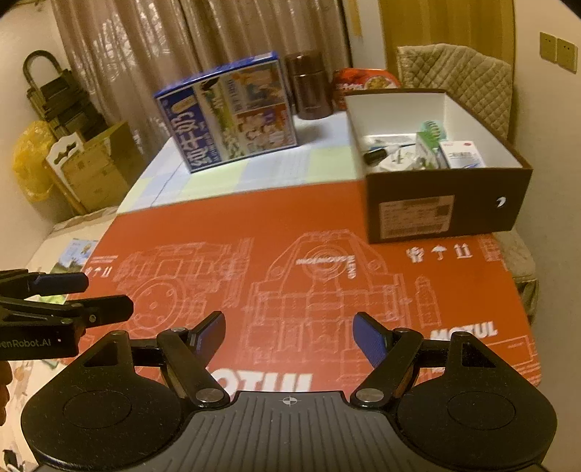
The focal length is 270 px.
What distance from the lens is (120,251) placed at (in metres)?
0.492

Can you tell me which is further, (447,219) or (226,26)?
(226,26)

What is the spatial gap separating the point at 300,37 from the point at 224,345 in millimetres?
1559

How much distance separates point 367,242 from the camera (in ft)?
1.244

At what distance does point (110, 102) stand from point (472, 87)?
2.167 metres

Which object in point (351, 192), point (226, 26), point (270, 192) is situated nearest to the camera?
point (351, 192)

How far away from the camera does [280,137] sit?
0.597 meters

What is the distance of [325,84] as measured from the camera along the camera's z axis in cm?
66.9

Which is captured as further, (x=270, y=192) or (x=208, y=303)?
(x=270, y=192)

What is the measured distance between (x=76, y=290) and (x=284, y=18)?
1.614 m

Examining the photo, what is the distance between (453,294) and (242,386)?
0.272 m

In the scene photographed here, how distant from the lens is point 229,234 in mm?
454

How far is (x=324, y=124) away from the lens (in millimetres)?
682

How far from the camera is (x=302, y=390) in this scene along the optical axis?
9.98 inches

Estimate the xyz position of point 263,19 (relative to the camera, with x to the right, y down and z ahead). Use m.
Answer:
(-0.149, -1.231, 1.184)

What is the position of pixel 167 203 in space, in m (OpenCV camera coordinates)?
(-0.276, -0.075, 0.572)

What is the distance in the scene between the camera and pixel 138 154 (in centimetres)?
132.5

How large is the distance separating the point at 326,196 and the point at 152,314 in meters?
0.346

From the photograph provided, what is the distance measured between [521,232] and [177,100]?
3.835ft

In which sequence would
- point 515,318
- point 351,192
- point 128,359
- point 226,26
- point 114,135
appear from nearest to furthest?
point 128,359 → point 515,318 → point 351,192 → point 114,135 → point 226,26

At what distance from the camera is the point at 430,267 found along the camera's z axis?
1.068ft

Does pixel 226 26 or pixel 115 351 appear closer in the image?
pixel 115 351

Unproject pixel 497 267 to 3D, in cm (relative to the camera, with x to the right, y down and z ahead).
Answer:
(28.5, 3.9, 29.7)
